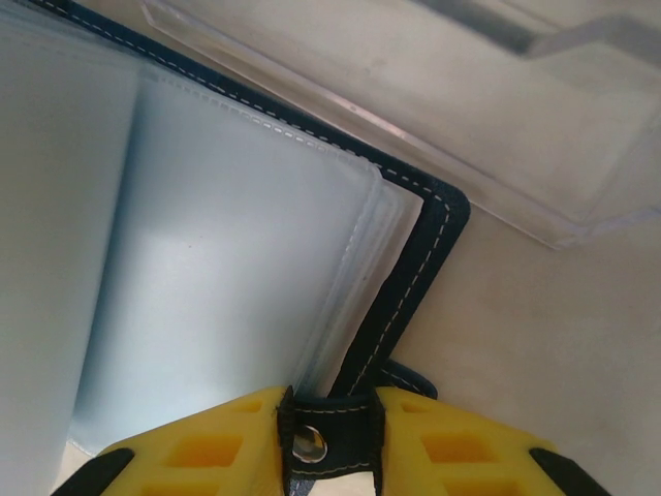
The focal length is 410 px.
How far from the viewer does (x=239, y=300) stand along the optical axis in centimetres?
9.4

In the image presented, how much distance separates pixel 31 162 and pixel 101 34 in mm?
35

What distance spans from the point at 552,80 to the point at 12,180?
10.5 cm

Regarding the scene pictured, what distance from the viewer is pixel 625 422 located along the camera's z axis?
84 millimetres

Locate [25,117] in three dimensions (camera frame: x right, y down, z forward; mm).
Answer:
(-59, -26, 77)

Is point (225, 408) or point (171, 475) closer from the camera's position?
point (171, 475)

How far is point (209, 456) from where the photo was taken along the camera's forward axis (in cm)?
7.2

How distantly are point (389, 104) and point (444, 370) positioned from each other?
0.192 feet

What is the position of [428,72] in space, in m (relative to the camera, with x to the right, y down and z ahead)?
(0.019, -0.036, 0.080)

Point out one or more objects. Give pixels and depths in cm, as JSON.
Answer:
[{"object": "table", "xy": [537, 352], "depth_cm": 8.5}, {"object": "card holder", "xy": [418, 271], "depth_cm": 8.4}]

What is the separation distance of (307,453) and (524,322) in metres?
0.056

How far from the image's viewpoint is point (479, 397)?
0.090m

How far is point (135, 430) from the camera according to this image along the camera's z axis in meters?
0.113

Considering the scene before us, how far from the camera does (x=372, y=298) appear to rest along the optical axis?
0.281 ft

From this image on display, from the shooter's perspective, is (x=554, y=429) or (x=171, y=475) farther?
(x=554, y=429)

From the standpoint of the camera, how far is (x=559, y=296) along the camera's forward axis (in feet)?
0.269

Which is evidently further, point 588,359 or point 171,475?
point 588,359

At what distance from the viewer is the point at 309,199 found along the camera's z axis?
0.277 feet
